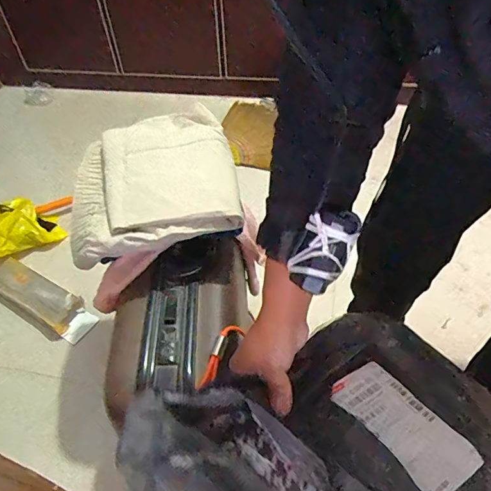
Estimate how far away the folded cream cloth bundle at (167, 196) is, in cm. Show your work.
Edge pixels: (71, 214), (236, 168)
Physical size ~ 26.0 cm
Size in pixels = sqrt((236 - 71)**2 + (214 - 168)**2) = 171 px
Focal length ~ 420 px
Depth = focal length * physical size / size in pixels = 420 * 26.0 / 171 = 63.9 cm
